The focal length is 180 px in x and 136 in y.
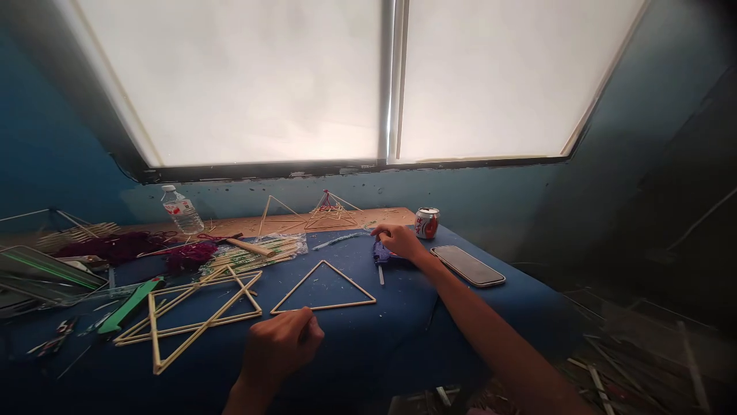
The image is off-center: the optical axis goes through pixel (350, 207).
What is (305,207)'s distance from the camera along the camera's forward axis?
872mm

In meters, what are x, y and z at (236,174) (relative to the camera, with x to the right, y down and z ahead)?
(-0.467, -0.182, 0.751)

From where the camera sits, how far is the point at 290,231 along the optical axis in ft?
2.04

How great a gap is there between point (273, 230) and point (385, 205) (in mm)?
542

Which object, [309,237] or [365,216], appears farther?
[365,216]

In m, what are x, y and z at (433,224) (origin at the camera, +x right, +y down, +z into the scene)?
(0.238, 0.063, 0.520)

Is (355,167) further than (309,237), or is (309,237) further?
(355,167)

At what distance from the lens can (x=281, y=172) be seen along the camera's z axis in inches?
30.28

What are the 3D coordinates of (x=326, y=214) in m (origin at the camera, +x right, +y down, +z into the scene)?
(-0.084, 0.033, 0.663)

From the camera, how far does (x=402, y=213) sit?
781 mm

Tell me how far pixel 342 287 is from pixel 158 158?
35.57 inches

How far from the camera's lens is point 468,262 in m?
0.41

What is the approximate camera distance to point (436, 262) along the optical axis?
33.4 cm

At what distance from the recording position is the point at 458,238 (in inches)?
21.57

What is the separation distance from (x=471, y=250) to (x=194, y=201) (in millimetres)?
1050

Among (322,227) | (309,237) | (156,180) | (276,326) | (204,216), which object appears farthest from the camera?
(204,216)

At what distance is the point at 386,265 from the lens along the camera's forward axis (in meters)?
0.42

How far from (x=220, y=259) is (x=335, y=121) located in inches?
27.45

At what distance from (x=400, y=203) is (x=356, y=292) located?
0.67 m

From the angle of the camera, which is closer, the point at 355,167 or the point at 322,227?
the point at 322,227

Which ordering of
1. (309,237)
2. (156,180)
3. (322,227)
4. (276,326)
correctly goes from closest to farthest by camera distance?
(276,326) → (309,237) → (322,227) → (156,180)

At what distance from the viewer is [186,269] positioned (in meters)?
0.44

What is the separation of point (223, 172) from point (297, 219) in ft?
1.28
